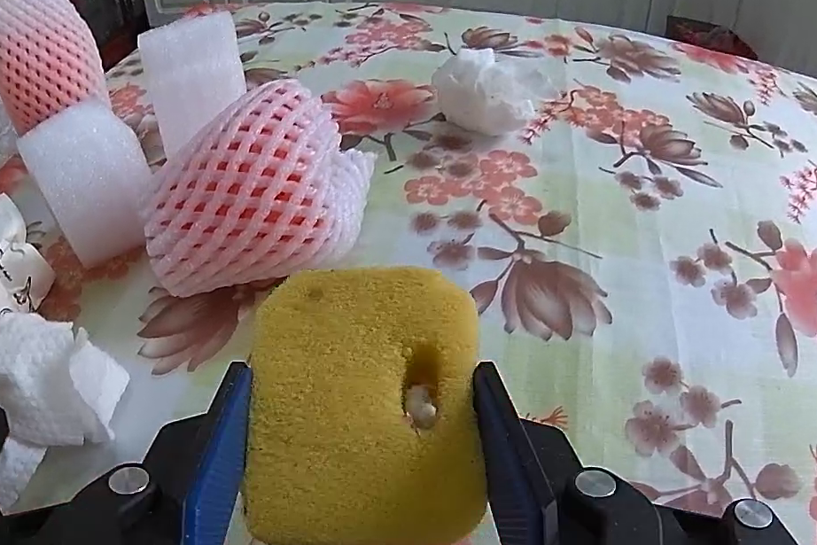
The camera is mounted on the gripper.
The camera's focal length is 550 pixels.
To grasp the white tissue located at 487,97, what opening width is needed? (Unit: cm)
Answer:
I'd say 5.9 centimeters.
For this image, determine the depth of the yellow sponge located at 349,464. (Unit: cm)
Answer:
Approximately 10.4 centimeters.
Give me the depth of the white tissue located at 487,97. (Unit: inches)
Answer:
About 11.2 inches.
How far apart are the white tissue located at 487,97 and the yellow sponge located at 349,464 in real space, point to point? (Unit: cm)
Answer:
Somewhere around 23.1 centimeters.
